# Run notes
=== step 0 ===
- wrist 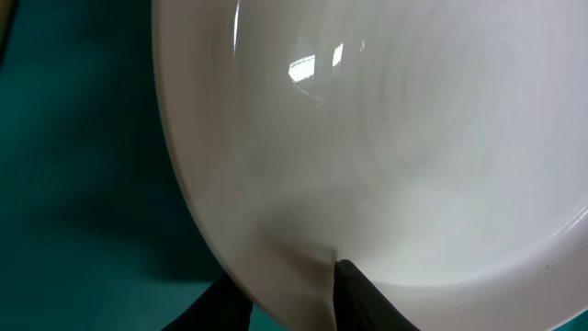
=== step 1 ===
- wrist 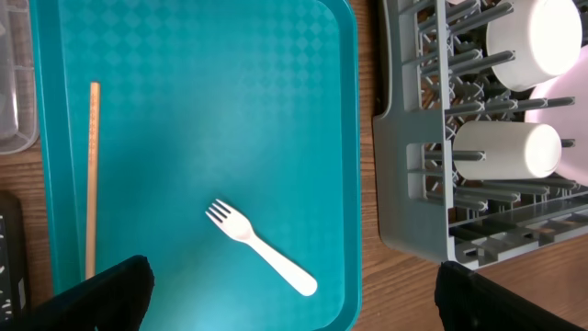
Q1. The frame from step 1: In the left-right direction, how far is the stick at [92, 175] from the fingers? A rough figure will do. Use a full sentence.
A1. The arm's lateral step to align the jaws with the stick at [92, 175] is 7 inches left.

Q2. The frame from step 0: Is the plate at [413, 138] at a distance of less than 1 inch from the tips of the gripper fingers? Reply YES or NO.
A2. NO

